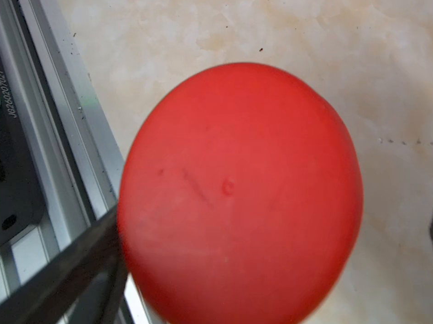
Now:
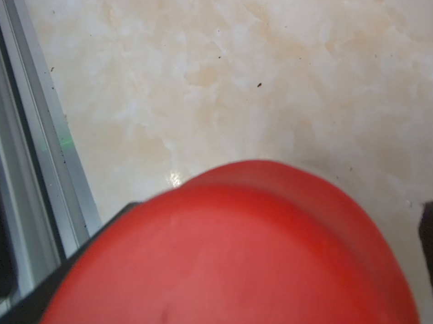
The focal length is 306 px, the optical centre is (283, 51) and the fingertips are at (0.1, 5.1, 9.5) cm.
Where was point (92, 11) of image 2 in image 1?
out of view
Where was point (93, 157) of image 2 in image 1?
[116, 108]
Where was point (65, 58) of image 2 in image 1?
[87, 25]
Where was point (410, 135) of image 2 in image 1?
[382, 88]
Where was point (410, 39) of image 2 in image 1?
[385, 15]
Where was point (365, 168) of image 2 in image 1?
[347, 114]
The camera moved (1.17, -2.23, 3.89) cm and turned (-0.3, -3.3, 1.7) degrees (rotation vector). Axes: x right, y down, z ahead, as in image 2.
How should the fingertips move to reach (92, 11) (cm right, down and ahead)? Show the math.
Same point in image 1: out of view, so can't triangulate
Depth ≈ 24.1 cm
Right of the camera ≈ -15.0 cm
Down from the camera ≈ -2.9 cm
From the fingertips = (right, down, depth) - fingertips = (-15.0, -2.9, 24.1) - (0.1, 5.1, 9.5) = (-15.1, -8.0, 14.6) cm
If I closed now, would that point be between the fingertips? no
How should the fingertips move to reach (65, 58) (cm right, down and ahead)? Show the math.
Same point in image 1: (87, 25)
Lens distortion: small
With the camera's turn undone = (87, 25) rotated by (0.3, 3.3, -1.7) degrees = (110, 30)
Parallax in x = 110 - 65 = 45 px
Pixels from centre = 110 - 283 = -173 px
Depth = (focal length * move right - pixels from centre * move ahead) / parallax = (306 * 1.17 - (-173) * 3.89) / 45 = (358.02 - (-672.97)) / 45 = 1030.99 / 45 = 22.9 cm
Right of the camera = (x - centre x) * depth / focal length = (65 - 283) * 22.9 / 306 = -16.3 cm
Down from the camera = (y - centre y) * depth / focal length = (58 - 51) * 22.9 / 306 = 0.5 cm
From the fingertips = (right, down, depth) - fingertips = (-16.3, 0.5, 22.9) - (0.1, 5.1, 9.5) = (-16.4, -4.6, 13.4) cm
If I closed now, would that point be between the fingertips? no
